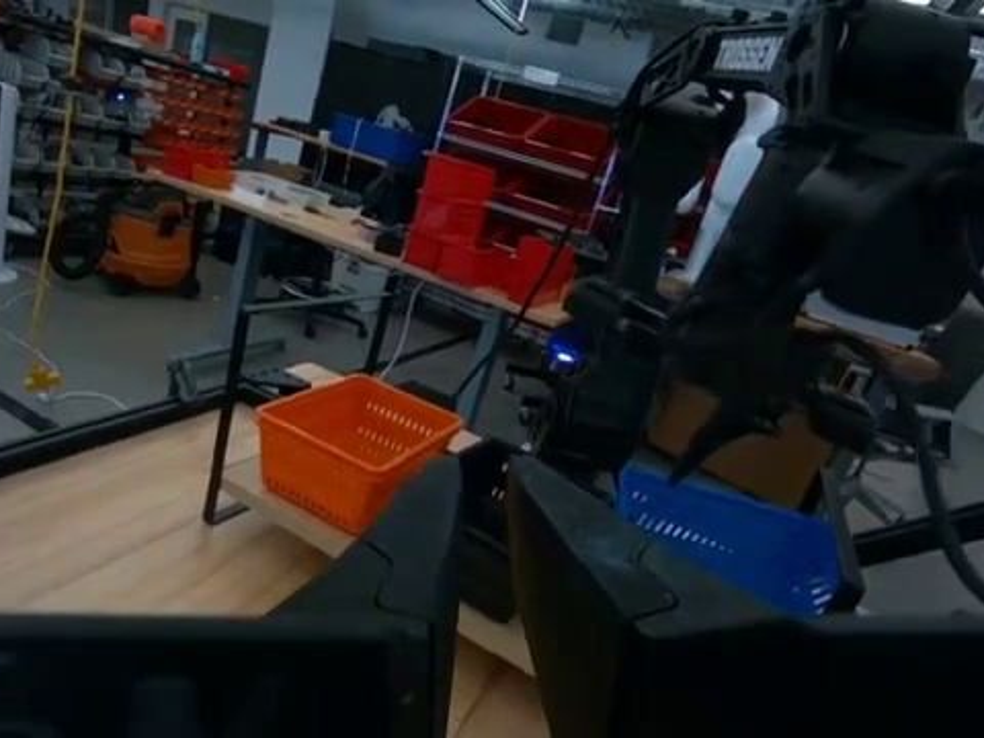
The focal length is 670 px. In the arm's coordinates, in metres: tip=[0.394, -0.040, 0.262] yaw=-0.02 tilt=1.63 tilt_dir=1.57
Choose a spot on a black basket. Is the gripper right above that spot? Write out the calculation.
Black basket: pixel (478, 460)
Where the gripper would land: below the image
Offset right in the image ~ 0.081 m
Offset up in the image ~ 0.404 m
Image right, in the arm's axes = (cos(yaw), sin(yaw)) = (cos(-0.02), sin(-0.02)) = (1.000, -0.020)
Image up, in the arm's axes = (-sin(yaw), cos(yaw)) = (0.020, 1.000)
Move = offset right * image right + offset up * image up = 0.081 * (1.000, -0.020) + 0.404 * (0.020, 1.000) = (0.089, 0.402) m
New position = tip + move = (0.394, -0.040) + (0.089, 0.402) = (0.483, 0.362) m
Length of the move = sqrt(0.089**2 + 0.402**2) = 0.412 m
Lined up (within 0.02 m)? 0.412 >= 0.02, so no
